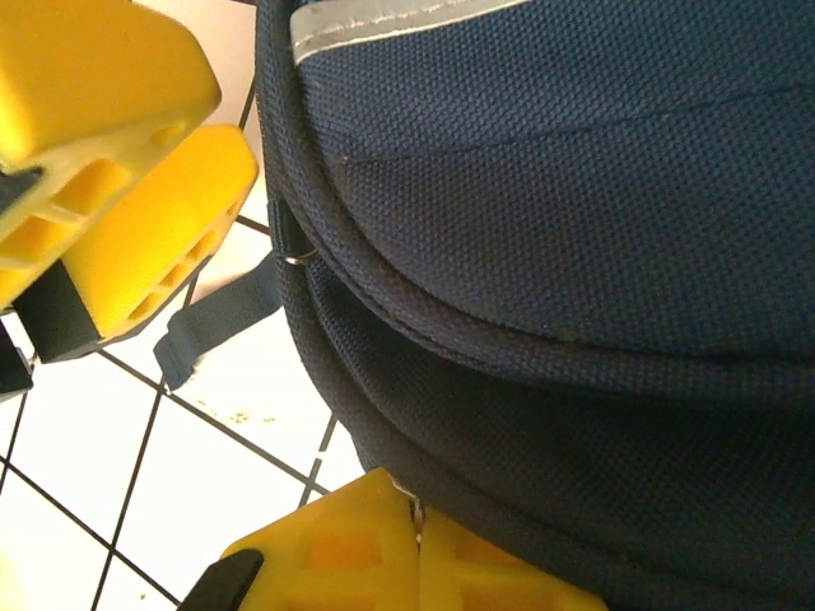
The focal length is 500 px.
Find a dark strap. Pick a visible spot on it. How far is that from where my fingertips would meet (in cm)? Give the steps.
Where the fingertips would meet: pixel (418, 496), depth ≈ 9.3 cm
Dark strap: pixel (217, 318), depth ≈ 24.7 cm
Ahead = object depth − fingertip depth = 24.7 − 9.3 = 15.4 cm
Right of the fingertips ≈ -9.6 cm
Down from the fingertips ≈ -3.0 cm
Straight-line distance = √(ahead² + right² + down²) = √(15.4² + (-9.6)² + (-3.0)²) = 18.4 cm
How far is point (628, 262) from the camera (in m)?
0.071
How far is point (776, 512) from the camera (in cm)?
6.4
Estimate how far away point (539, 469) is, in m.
0.074
